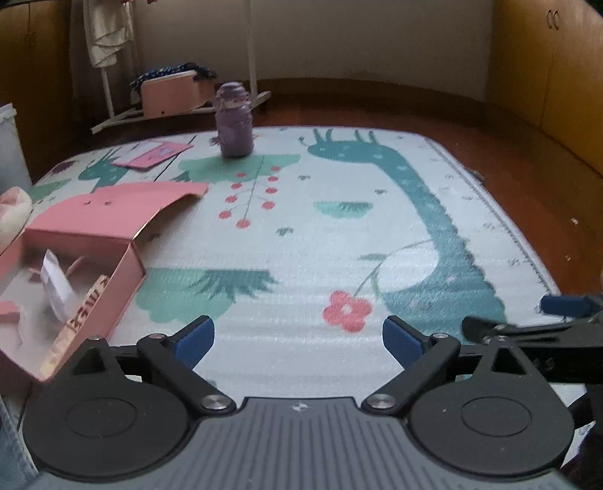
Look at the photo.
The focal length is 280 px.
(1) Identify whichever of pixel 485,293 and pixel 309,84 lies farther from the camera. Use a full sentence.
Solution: Of the two, pixel 485,293 and pixel 309,84, the farther is pixel 309,84.
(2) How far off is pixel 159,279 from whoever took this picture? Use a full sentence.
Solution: The depth of pixel 159,279 is 0.362 m.
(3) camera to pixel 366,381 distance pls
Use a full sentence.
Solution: Seen from the camera, pixel 366,381 lies at a depth of 0.260 m.
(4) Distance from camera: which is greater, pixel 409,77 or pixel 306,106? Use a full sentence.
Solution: Comparing pixel 409,77 with pixel 306,106, the object at greater depth is pixel 409,77.
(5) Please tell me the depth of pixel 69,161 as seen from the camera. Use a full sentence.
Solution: Pixel 69,161 lies at roughly 0.811 m from the camera.
